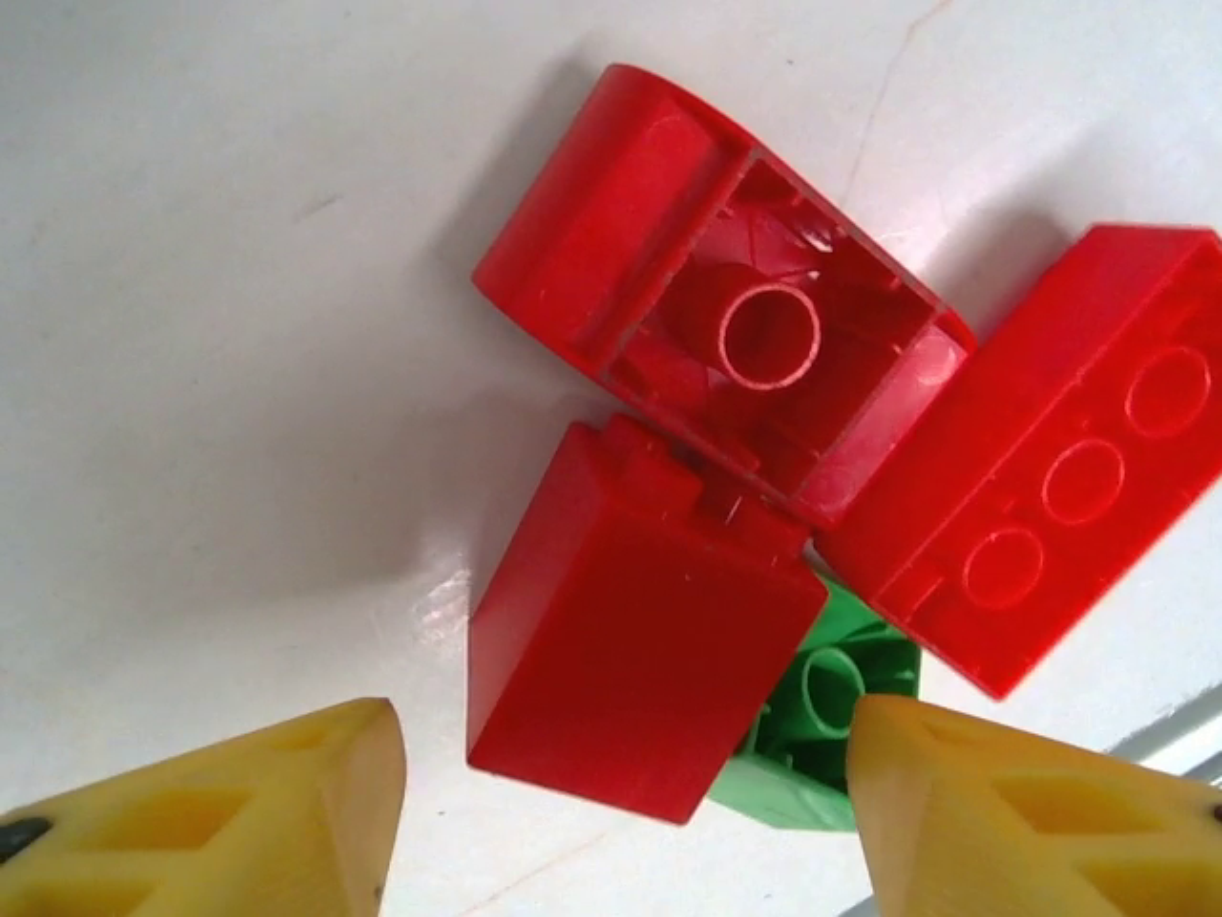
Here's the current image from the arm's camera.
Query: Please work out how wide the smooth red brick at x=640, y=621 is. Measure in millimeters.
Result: 41 millimeters
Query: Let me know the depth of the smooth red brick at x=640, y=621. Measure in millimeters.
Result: 89 millimeters
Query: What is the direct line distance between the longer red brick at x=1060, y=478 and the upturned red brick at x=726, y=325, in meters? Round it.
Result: 0.05 meters
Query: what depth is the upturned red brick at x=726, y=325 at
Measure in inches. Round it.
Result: 3 inches
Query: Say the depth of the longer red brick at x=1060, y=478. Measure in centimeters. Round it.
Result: 10 centimeters
